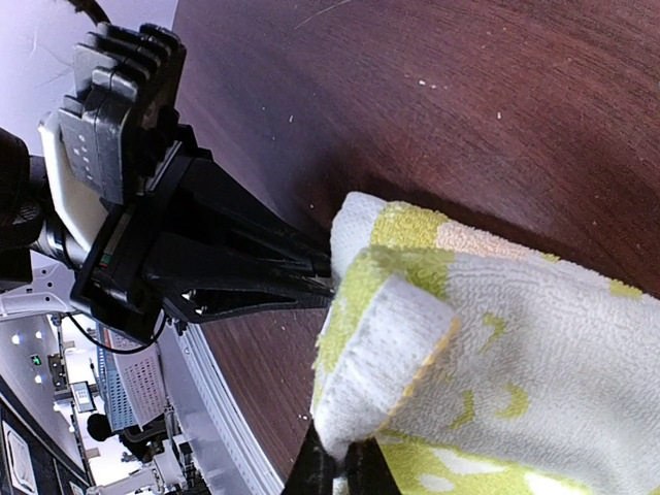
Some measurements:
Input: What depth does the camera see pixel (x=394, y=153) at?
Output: Estimated at 13.3 centimeters.
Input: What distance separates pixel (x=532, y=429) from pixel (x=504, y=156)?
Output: approx 8.2 centimeters
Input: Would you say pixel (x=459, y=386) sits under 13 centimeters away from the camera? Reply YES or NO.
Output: YES.
